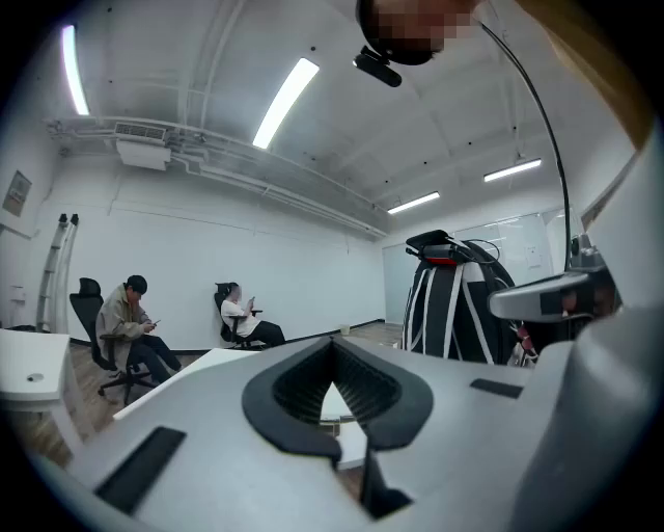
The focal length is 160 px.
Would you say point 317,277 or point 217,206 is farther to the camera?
point 317,277

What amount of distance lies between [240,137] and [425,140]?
3.536 meters

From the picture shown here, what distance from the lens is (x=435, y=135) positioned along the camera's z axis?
227.3 centimetres

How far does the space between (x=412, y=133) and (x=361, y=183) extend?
1.860 metres

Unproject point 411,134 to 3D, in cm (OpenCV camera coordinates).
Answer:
(157.2, -255.6, 236.3)

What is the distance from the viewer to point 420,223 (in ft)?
13.834

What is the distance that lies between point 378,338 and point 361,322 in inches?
39.51

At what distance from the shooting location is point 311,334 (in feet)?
10.385

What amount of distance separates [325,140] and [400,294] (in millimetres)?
4388

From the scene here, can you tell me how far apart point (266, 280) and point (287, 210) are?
160.0 centimetres

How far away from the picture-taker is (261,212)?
2874mm

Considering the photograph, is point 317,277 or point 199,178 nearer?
point 199,178

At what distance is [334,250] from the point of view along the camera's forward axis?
13.127ft

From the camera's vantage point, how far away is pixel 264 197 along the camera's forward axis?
115.34 inches

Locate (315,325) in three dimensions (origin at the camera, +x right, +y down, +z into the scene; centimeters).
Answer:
(-34.2, 134.6, 326.9)

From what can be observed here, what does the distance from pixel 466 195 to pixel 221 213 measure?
18.612ft

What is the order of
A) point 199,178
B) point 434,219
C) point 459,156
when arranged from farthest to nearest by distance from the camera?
point 434,219 → point 459,156 → point 199,178

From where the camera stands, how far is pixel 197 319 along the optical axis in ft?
6.061

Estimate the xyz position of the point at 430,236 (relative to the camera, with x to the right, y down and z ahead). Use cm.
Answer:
(22.7, -6.4, 32.4)

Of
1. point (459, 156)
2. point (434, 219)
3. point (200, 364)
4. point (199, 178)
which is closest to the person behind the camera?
point (200, 364)

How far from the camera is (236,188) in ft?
8.327

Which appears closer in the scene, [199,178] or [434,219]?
[199,178]

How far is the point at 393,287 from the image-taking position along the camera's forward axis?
4.630m
